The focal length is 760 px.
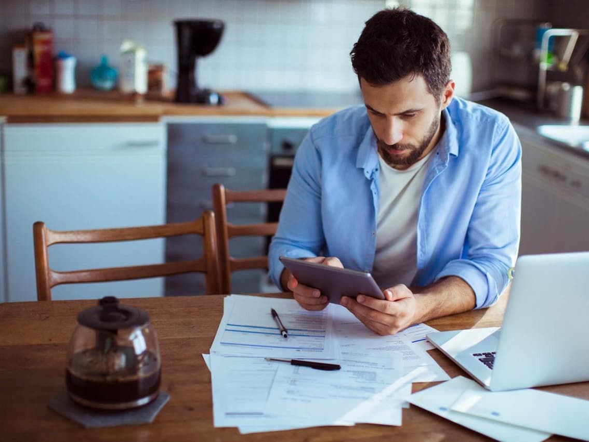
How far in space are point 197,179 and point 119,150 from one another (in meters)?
0.36

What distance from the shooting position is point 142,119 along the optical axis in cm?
317

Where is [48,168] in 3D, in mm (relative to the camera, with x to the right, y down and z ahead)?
(-996, -211, 3099)

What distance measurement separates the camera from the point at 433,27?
1.66 metres

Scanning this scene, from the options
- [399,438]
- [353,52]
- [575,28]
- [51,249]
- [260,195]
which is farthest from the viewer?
[575,28]

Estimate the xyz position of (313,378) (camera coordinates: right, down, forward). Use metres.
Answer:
(0.03, 0.27, 1.29)

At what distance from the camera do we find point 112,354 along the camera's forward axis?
1118 mm

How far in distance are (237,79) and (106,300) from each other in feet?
9.32

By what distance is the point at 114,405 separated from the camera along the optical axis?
1.15 metres

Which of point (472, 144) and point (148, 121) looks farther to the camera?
point (148, 121)

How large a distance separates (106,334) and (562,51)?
327cm

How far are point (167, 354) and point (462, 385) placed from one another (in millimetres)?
520

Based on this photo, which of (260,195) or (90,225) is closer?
(260,195)

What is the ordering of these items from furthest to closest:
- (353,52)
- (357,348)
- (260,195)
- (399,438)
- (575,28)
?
(575,28) → (260,195) → (353,52) → (357,348) → (399,438)

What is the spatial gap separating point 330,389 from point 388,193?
28.8 inches

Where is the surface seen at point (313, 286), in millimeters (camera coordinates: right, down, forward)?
(37, 131, 1517)

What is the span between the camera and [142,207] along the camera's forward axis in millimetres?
3236

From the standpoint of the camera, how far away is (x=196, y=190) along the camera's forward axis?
10.9ft

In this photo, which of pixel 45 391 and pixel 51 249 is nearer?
pixel 45 391

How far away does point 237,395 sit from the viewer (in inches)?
48.3

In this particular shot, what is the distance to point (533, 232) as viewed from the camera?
11.0ft

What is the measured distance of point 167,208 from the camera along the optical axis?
3.33 metres

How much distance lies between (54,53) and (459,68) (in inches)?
79.5
